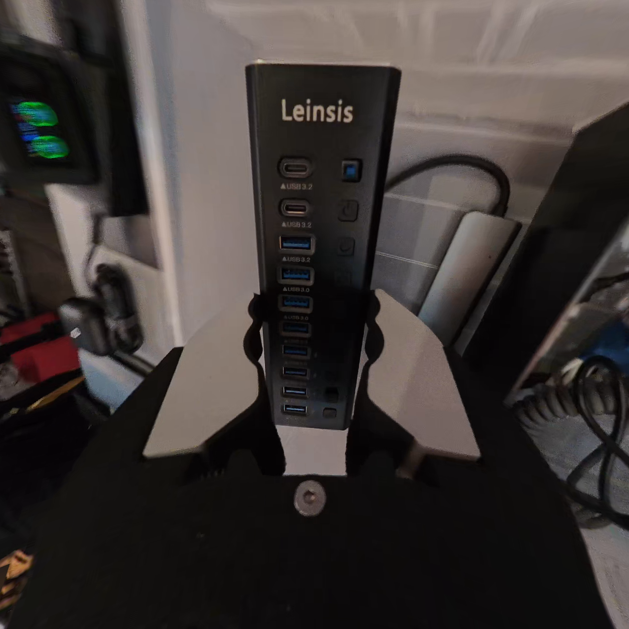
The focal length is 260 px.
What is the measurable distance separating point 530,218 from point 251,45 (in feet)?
0.605

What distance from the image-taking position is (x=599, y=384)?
0.443ft

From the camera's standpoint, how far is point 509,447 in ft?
0.200

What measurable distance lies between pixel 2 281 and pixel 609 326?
3.005 m

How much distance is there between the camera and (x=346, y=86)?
86 millimetres

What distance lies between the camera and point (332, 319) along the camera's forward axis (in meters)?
0.124

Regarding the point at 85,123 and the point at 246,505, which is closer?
the point at 246,505

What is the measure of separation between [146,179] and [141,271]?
9.4 cm

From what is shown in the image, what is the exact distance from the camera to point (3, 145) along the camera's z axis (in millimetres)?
158

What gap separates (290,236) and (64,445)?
3.099 ft

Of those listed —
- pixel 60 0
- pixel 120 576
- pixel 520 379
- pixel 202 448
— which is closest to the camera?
pixel 120 576

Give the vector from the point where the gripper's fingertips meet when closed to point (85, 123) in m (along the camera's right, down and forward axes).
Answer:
(-0.163, -0.128, 0.047)

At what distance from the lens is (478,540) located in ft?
0.144

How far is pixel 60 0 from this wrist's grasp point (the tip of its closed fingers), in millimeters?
285

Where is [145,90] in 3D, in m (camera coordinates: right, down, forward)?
(-0.123, -0.163, 0.192)

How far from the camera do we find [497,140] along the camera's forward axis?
0.130m

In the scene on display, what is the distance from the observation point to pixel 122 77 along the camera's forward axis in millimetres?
181

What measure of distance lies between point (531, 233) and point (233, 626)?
0.174 m

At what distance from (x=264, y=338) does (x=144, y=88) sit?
20.9 cm

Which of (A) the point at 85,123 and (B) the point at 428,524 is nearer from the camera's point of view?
(B) the point at 428,524

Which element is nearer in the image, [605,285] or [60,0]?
[605,285]

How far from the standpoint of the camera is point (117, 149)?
0.200m

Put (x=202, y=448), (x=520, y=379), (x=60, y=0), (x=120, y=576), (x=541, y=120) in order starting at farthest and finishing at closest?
(x=60, y=0) > (x=541, y=120) > (x=520, y=379) > (x=202, y=448) > (x=120, y=576)

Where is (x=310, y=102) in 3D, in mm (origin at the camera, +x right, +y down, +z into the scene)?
(-1, -71, 88)

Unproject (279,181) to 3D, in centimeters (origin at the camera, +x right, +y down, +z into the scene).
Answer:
(-1.3, -5.1, 10.0)

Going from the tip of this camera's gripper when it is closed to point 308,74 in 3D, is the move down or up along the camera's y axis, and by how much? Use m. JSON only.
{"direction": "up", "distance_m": 0.067}

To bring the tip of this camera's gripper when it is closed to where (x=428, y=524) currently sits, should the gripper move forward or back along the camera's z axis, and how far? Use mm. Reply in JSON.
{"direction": "back", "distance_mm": 97}
